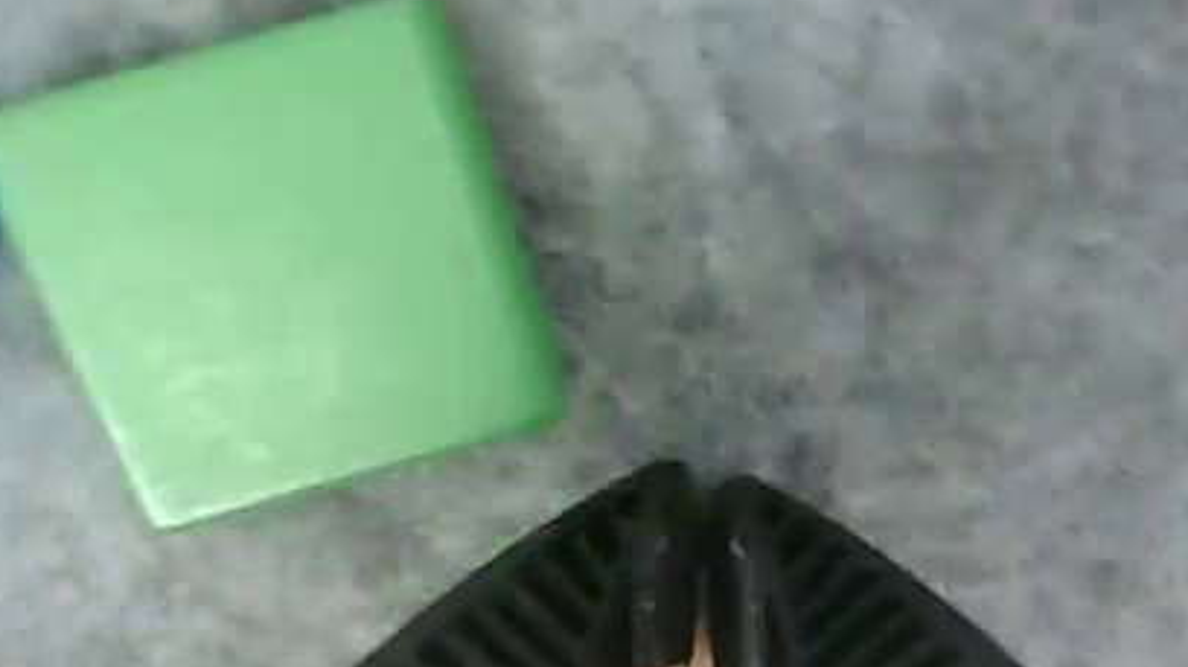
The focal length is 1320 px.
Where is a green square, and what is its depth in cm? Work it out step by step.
Position in the image: (263, 292)
Edges: (54, 328), (508, 199)
Span in the image = √((508 − 54)² + (328 − 199)²) = 472 px
Physical span ≈ 3.7 cm
Depth = focal length × physical span / span in the image = 1320 × 3.7 / 472 = 10.3 cm
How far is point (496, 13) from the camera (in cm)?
10.8
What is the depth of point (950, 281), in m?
0.117
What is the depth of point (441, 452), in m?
0.109
